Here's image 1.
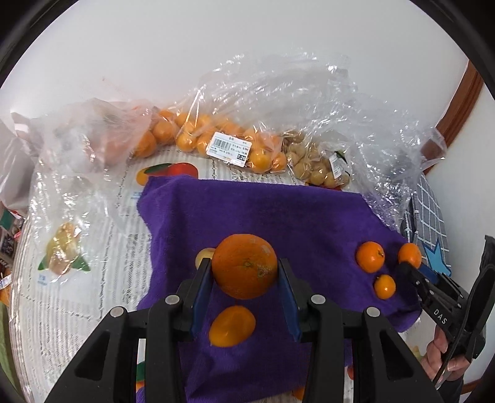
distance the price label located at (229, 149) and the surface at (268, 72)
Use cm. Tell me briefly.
Best guess: 13.7 cm.
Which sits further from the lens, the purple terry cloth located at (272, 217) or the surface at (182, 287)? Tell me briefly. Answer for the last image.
The purple terry cloth located at (272, 217) is farther.
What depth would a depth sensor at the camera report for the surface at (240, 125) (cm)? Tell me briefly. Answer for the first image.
Looks like 26.1 cm.
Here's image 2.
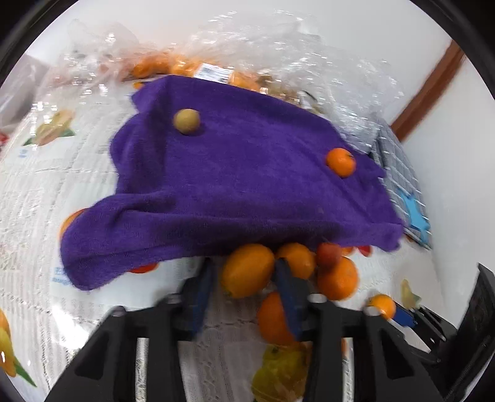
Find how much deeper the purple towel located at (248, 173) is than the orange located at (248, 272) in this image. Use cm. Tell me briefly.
That's about 7.5 cm.
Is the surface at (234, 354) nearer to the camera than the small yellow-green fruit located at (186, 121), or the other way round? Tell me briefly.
The surface at (234, 354) is closest.
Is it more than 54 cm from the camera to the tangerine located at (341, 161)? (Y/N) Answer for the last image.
N.
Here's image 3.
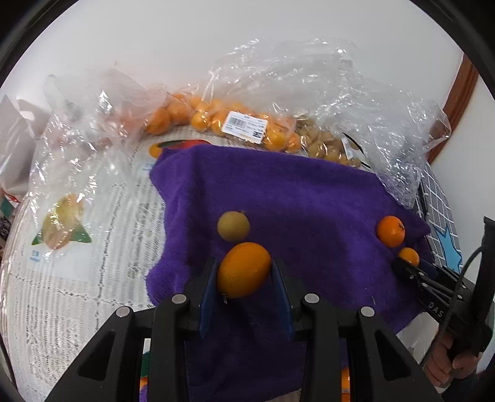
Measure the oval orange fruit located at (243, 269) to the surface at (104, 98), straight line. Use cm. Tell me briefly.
Close to 17.9 cm.
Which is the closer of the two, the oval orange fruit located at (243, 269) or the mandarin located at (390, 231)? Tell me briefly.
The oval orange fruit is closer.
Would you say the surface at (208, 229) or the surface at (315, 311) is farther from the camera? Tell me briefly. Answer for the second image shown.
It would be the surface at (208, 229).
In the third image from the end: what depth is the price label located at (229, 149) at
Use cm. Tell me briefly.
Close to 25.5 cm.
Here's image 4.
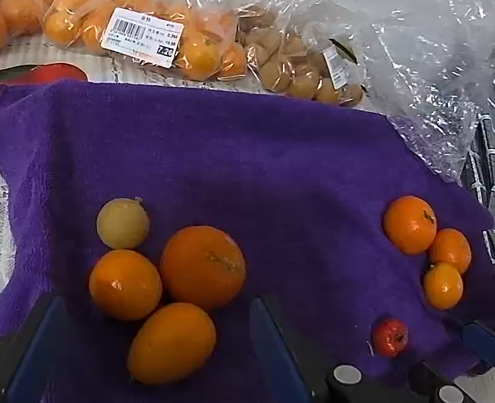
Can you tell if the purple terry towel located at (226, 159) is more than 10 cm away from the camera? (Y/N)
Y.
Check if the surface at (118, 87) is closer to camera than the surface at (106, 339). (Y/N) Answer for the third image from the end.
N.
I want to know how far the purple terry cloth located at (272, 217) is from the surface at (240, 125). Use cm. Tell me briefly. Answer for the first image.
Straight line: 14.5 cm.
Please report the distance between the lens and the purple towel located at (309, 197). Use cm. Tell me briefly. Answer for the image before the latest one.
Somewhere near 21.8 cm.
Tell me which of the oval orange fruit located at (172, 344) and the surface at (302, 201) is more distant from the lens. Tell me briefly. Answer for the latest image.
The surface at (302, 201) is deeper.
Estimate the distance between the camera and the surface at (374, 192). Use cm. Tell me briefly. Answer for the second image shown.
Close to 24.8 cm.
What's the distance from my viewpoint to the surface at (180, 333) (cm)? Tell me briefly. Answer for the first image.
Roughly 6.1 cm.
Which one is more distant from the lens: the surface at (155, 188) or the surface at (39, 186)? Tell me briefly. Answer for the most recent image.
My answer is the surface at (155, 188).
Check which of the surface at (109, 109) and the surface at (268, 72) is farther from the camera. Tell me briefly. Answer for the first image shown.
Looks like the surface at (268, 72).
